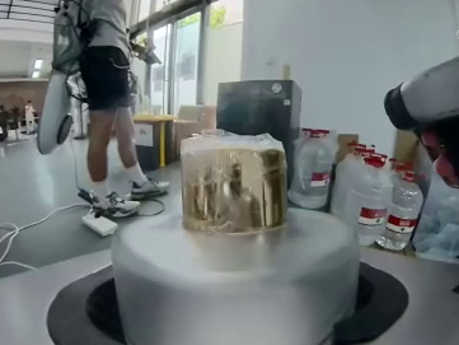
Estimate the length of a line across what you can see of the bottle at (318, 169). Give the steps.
Actual size ≈ 25.1 cm
Endpoints: (295, 165), (331, 172)
Apparent size = sqrt((331 - 295)^2 + (172 - 165)^2) = 37 px
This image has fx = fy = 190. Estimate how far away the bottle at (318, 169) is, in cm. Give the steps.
Depth = focal length * actual size / apparent size = 190 * 25.1 / 37 = 128.9 cm
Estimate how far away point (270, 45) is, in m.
2.041
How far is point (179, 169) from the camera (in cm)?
193.2
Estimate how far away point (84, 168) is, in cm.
177.3
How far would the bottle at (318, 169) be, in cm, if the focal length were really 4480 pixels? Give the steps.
Depth = focal length * actual size / apparent size = 4480 * 25.1 / 37 = 3039.1 cm
